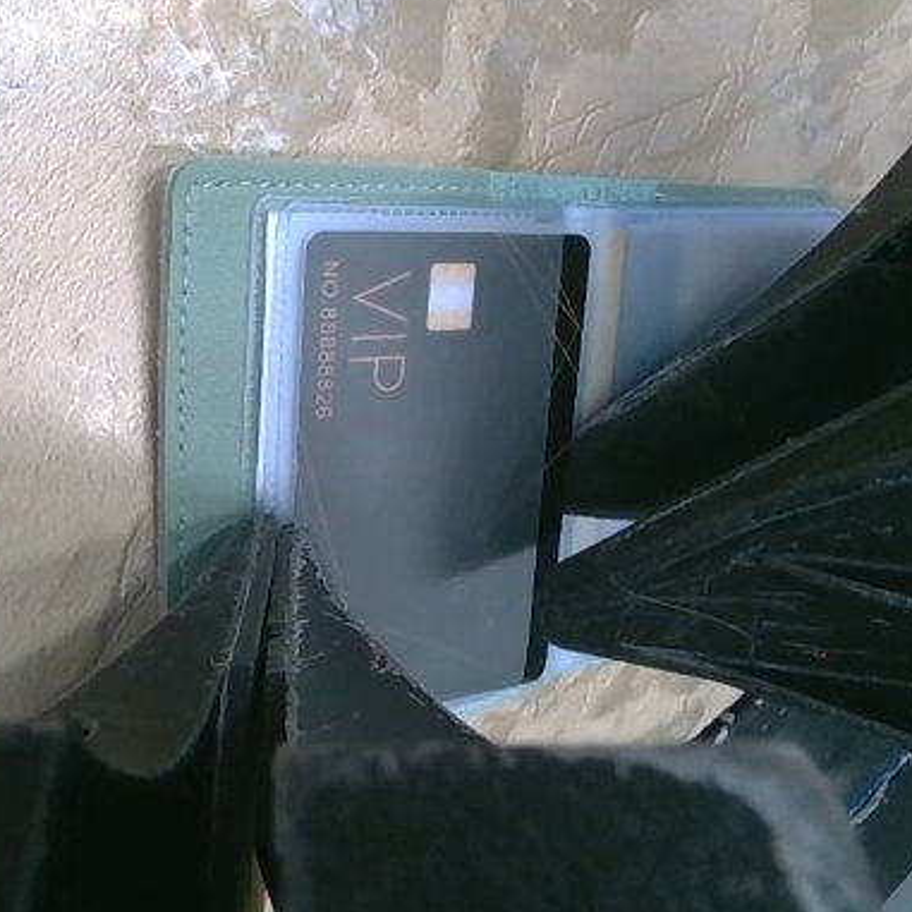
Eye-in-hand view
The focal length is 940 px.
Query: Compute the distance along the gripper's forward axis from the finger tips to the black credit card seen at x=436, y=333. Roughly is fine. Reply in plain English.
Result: Close to 1 in.
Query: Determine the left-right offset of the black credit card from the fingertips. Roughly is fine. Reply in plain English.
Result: My estimate is 1 in right.
